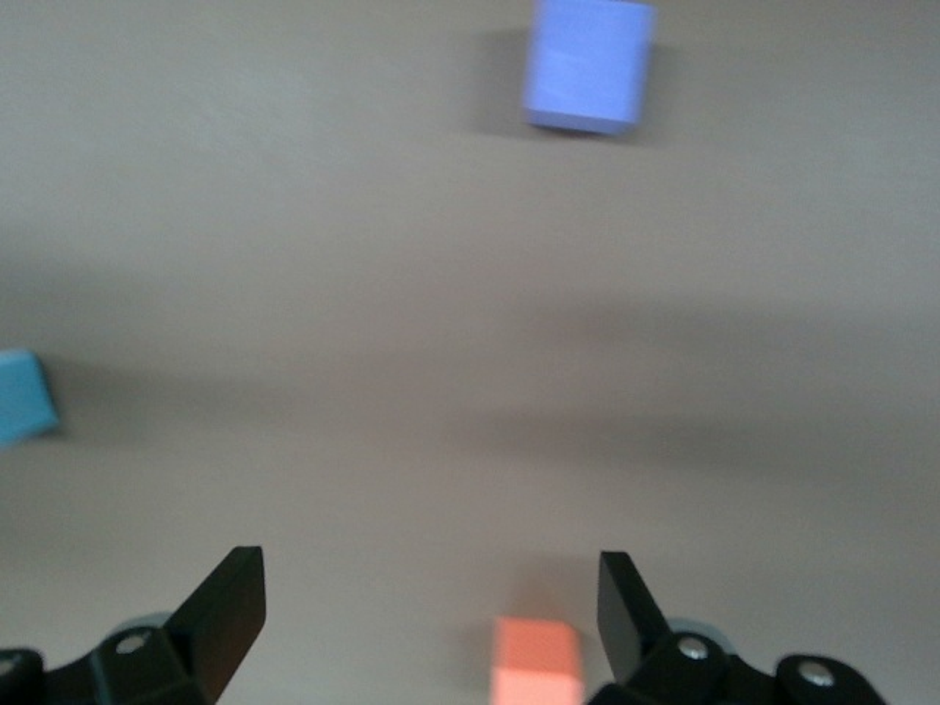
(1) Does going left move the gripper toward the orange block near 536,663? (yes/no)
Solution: no
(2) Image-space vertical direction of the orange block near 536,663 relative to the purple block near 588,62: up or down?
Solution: down
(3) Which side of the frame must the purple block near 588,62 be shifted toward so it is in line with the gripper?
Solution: left
